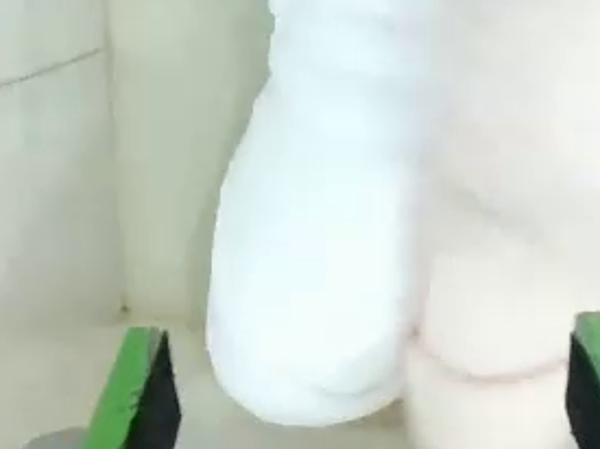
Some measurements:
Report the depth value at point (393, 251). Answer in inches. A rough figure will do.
Maybe 9 in.
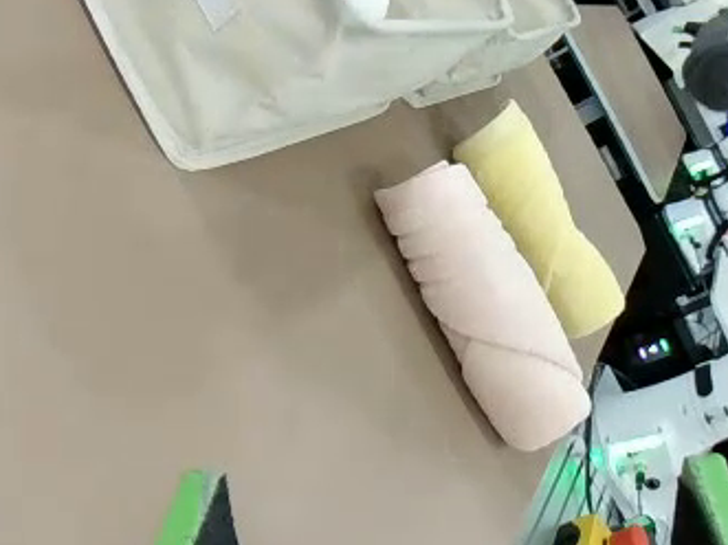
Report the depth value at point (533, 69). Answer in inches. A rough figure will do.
Maybe 43 in.
